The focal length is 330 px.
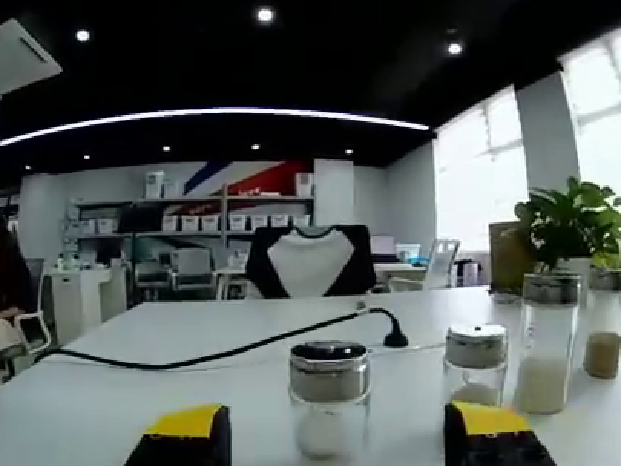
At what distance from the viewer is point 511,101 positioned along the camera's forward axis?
2743mm

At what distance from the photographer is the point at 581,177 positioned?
1892 millimetres

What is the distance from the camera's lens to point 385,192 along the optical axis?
559.9 cm

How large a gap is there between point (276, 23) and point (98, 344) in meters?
3.039

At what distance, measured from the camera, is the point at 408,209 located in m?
4.932

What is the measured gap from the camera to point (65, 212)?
4.414 m

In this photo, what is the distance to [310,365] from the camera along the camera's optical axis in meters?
0.151

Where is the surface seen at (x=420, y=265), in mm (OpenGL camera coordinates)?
(1134, -329, -3172)

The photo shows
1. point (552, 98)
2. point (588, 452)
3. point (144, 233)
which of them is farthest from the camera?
point (144, 233)

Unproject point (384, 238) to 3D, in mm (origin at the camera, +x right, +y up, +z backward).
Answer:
(781, -52, -3372)

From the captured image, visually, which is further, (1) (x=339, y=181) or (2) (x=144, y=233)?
(1) (x=339, y=181)

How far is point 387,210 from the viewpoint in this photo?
18.196 ft

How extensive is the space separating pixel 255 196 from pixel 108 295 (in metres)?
2.728

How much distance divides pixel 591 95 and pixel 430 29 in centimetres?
157.9

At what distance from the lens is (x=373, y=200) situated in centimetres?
552.0

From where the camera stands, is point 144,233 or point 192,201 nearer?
point 144,233

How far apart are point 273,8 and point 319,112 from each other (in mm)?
1515

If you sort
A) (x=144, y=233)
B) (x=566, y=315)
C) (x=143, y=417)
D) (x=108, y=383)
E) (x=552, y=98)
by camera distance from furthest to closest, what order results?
1. (x=144, y=233)
2. (x=552, y=98)
3. (x=108, y=383)
4. (x=143, y=417)
5. (x=566, y=315)

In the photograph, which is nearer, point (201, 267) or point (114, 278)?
point (114, 278)

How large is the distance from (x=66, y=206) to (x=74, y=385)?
5837mm

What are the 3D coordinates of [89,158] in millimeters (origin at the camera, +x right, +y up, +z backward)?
(-3918, 1406, -4633)

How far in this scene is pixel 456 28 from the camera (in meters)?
2.352

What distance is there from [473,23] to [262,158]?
401.5 centimetres
